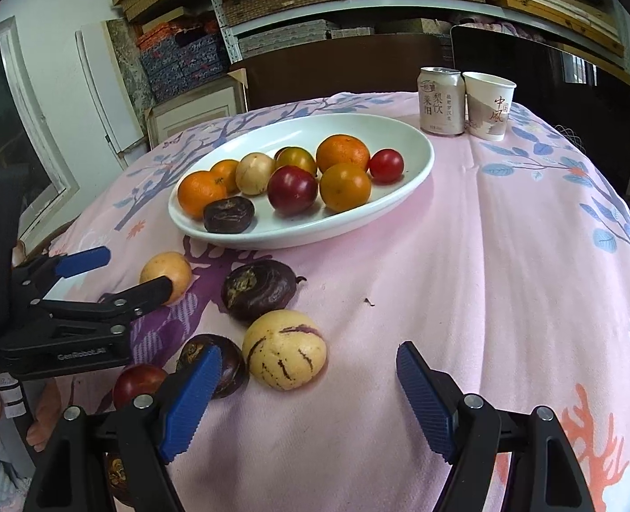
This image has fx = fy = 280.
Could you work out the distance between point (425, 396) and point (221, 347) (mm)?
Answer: ~101 millimeters.
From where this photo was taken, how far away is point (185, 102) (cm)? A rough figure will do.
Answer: ~111 centimeters.
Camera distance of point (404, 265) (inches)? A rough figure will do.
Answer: ~7 inches.
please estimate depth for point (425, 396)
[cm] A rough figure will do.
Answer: ~8 centimeters.
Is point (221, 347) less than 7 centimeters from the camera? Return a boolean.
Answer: False
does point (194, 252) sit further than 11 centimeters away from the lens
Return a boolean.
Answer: True
